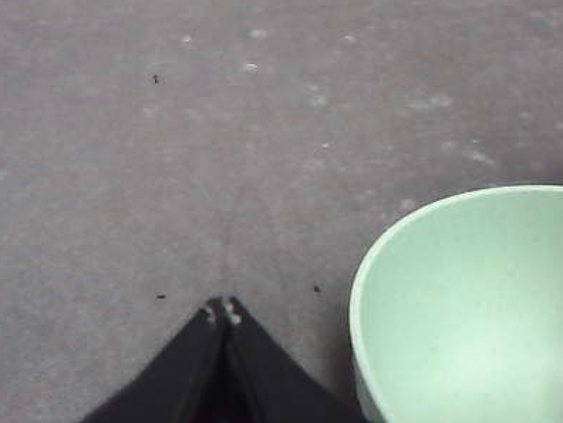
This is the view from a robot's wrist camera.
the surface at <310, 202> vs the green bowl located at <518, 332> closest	the green bowl located at <518, 332>
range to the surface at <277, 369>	3.9 in
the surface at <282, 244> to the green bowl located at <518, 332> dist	4.9 in
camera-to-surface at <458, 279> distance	10.1 in
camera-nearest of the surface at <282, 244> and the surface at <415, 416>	the surface at <415, 416>
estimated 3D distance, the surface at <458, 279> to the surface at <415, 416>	2.1 in
